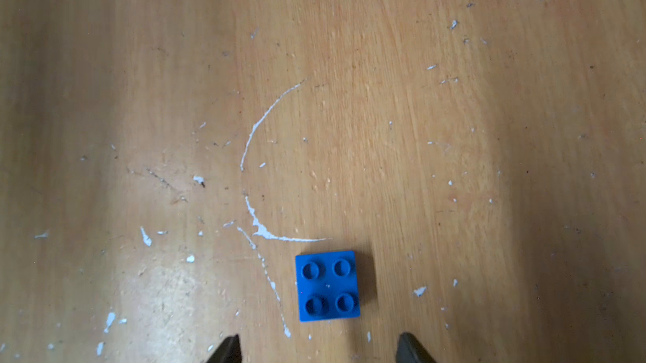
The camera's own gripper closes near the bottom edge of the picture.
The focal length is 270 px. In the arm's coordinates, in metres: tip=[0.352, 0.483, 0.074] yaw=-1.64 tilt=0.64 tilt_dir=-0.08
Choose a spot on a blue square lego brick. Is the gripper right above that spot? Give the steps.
Blue square lego brick: pixel (327, 286)
Where the gripper would land: (312, 320)
Offset right in the picture ≈ 0.007 m
Offset up in the picture ≈ 0.016 m
Picture right, in the arm's axes = (cos(yaw), sin(yaw)) = (cos(-1.64), sin(-1.64)) = (-0.069, -0.998)
Picture up, in the arm's axes = (-sin(yaw), cos(yaw)) = (0.998, -0.069)
Move = offset right × picture right + offset up × picture up = 0.007 × (-0.069, -0.998) + 0.016 × (0.998, -0.069) = (0.015, -0.008) m
New position = tip + move = (0.352, 0.483) + (0.015, -0.008) = (0.367, 0.475) m
Length of the move = √(0.015² + (-0.008)²) = 0.017 m
Lined up (within 0.02 m)? 0.017 < 0.02, so yes
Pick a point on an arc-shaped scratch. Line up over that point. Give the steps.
Arc-shaped scratch: pixel (255, 128)
Where the gripper would land: (312, 320)
Offset right in the picture ≈ -0.037 m
Offset up in the picture ≈ 0.104 m
Picture right, in the arm's axes = (cos(yaw), sin(yaw)) = (cos(-1.64), sin(-1.64)) = (-0.069, -0.998)
Picture up, in the arm's axes = (-sin(yaw), cos(yaw)) = (0.998, -0.069)
Move = offset right × picture right + offset up × picture up = -0.037 × (-0.069, -0.998) + 0.104 × (0.998, -0.069) = (0.106, 0.030) m
New position = tip + move = (0.352, 0.483) + (0.106, 0.030) = (0.458, 0.513) m
Length of the move = √(0.106² + 0.030²) = 0.110 m
Lined up already (within 0.02 m)? 0.110 ≥ 0.02, so no
